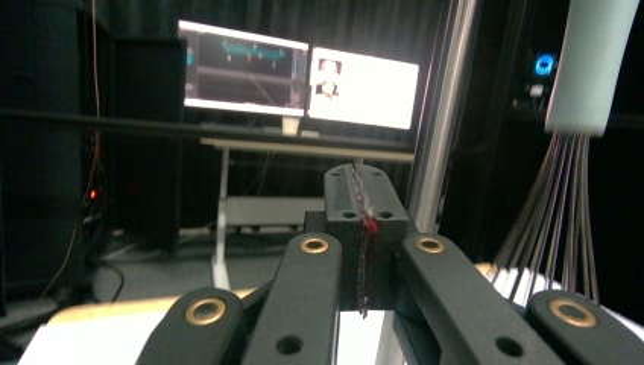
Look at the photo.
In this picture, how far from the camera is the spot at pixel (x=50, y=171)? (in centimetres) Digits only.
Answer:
114.9
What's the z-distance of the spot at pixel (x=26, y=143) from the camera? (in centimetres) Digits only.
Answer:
109.7
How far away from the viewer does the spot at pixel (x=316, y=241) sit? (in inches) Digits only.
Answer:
2.9
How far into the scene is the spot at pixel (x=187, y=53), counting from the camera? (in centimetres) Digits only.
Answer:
142.5
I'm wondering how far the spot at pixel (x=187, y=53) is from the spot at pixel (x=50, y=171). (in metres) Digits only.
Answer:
0.693
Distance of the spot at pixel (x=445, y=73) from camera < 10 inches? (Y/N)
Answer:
Y.
